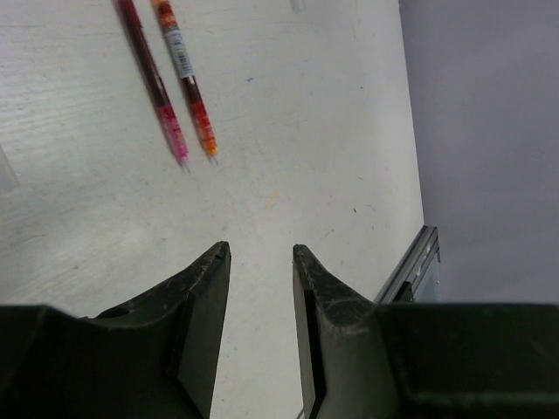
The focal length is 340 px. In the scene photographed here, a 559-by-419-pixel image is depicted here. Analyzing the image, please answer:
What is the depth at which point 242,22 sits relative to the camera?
28.6 cm

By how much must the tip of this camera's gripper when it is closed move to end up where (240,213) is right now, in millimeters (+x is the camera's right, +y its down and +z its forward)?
(-22, -16, 142)

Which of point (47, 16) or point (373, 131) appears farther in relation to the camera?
point (373, 131)

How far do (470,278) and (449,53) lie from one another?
0.47 metres

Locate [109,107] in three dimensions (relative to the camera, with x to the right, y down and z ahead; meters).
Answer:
(-0.097, -0.063, 0.203)

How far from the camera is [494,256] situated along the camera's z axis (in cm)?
70.2

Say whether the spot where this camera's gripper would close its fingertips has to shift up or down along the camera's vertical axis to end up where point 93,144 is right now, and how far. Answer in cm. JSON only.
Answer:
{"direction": "up", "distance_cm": 5.6}

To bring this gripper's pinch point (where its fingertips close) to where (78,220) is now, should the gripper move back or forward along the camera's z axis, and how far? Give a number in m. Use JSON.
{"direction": "forward", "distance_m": 0.042}

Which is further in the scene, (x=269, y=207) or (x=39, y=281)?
(x=269, y=207)

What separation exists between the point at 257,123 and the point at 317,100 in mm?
108

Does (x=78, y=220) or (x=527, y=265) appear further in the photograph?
(x=527, y=265)

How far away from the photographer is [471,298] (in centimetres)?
77.8

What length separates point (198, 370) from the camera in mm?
97

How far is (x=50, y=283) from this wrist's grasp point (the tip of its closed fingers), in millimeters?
120

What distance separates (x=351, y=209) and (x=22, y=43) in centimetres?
36.8

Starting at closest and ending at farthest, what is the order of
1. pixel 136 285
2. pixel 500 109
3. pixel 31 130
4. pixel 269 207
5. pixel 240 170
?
pixel 31 130
pixel 136 285
pixel 240 170
pixel 269 207
pixel 500 109

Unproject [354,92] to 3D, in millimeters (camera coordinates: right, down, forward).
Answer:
(105, -157, 443)

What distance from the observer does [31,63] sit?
172 millimetres

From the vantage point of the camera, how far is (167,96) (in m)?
0.23

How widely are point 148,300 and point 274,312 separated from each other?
0.26 m

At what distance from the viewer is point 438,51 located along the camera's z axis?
592 millimetres

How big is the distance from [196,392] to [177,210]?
163 millimetres

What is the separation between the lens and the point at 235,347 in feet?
0.96

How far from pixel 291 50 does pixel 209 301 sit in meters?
0.30

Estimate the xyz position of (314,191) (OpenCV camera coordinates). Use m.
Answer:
(0.045, -0.023, 0.378)

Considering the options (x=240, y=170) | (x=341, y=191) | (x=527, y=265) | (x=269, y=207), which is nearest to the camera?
(x=240, y=170)

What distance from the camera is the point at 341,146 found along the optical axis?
423 mm
